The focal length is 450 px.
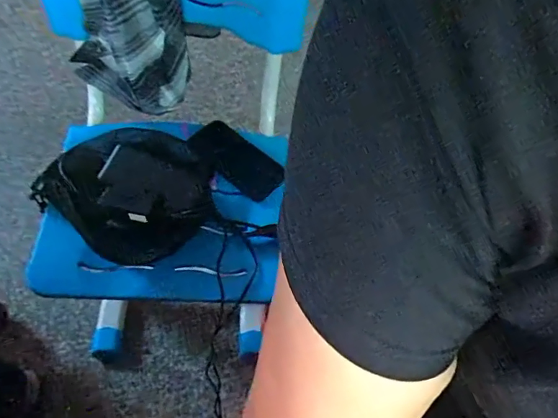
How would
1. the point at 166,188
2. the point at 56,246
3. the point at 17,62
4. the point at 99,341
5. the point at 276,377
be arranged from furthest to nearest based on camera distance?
the point at 17,62, the point at 99,341, the point at 166,188, the point at 56,246, the point at 276,377

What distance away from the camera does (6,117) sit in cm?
130.1

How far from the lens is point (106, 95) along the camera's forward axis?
2.475 ft

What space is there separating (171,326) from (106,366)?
151mm

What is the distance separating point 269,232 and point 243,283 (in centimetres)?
8.3

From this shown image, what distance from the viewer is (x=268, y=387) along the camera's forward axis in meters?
0.232

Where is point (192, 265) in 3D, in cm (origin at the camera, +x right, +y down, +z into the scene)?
(-12.9, 8.4, 67.1)

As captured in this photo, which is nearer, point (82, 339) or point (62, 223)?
point (62, 223)

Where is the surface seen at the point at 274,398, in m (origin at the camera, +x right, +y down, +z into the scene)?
(-0.002, 0.095, 0.229)

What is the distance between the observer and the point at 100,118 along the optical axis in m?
0.774

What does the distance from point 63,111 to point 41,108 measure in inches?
2.79

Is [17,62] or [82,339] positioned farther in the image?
[17,62]

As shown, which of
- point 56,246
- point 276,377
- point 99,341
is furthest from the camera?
point 99,341

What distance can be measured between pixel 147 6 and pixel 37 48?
43.24 inches

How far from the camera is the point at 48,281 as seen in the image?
24.36 inches

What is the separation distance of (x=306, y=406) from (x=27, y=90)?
56.71 inches

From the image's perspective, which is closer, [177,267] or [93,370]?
[177,267]

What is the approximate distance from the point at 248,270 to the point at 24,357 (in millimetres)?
544

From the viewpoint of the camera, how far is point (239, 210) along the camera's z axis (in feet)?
2.324

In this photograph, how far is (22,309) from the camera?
0.953 metres

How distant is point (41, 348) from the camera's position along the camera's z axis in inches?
35.98

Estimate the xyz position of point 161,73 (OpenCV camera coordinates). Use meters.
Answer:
(-0.186, -0.214, 0.706)

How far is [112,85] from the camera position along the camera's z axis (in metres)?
0.741
